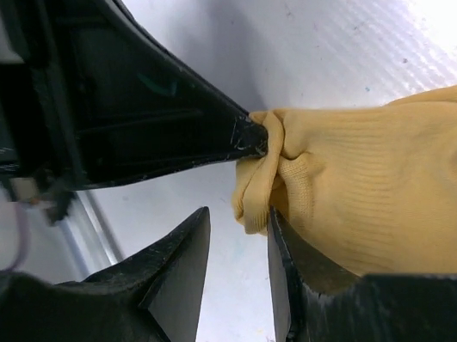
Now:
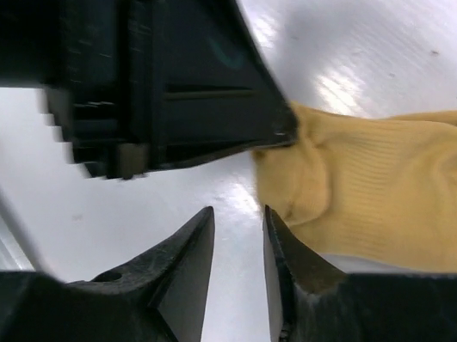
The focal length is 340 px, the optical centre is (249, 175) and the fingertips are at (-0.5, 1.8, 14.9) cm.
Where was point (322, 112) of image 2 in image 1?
[300, 110]
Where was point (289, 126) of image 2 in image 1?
[253, 140]
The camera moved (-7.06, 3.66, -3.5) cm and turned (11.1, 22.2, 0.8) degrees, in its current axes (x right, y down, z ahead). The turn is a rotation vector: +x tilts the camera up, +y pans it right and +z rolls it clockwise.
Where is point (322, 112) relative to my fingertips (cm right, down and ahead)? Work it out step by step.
Same point in image 1: (300, 110)
Lens distortion: small
With the camera's turn undone = (300, 110) rotated by (-11.1, -22.2, -0.8) degrees = (166, 177)
Disparity in x = 166 - 322 = -156 px
Pixels from centre = 166 - 249 = -83 px
Depth = (focal length * move right - pixels from centre * move ahead) / disparity = (340 * (-7.06) - (-83) * (-3.5)) / (-156) = (-2400.4 - 290.5) / (-156) = -2690.9 / (-156) = 17.2 cm
Right of the camera = (x - centre x) * depth / focal length = (322 - 249) * 17.2 / 340 = 3.7 cm
Down from the camera = (y - centre y) * depth / focal length = (112 - 175) * 17.2 / 340 = -3.2 cm
From the fingertips = (right, down, depth) - fingertips = (3.7, -3.2, 17.2) - (-0.5, 1.8, 14.9) = (4.2, -5.0, 2.3) cm
Is that point where the fingertips would close? no
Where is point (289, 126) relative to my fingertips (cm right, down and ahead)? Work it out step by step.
Same point in image 1: (253, 140)
Lens distortion: small
With the camera's turn undone = (253, 140) rotated by (-11.1, -22.2, -0.8) degrees = (114, 208)
Disparity in x = 114 - 289 = -175 px
Pixels from centre = 114 - 249 = -135 px
Depth = (focal length * move right - pixels from centre * move ahead) / disparity = (340 * (-7.06) - (-135) * (-3.5)) / (-175) = (-2400.4 - 472.5) / (-175) = -2872.9 / (-175) = 16.4 cm
Right of the camera = (x - centre x) * depth / focal length = (289 - 249) * 16.4 / 340 = 1.9 cm
Down from the camera = (y - centre y) * depth / focal length = (126 - 175) * 16.4 / 340 = -2.4 cm
From the fingertips = (right, down, depth) - fingertips = (1.9, -2.4, 16.4) - (-0.5, 1.8, 14.9) = (2.4, -4.2, 1.5) cm
Is that point where the fingertips would close? no
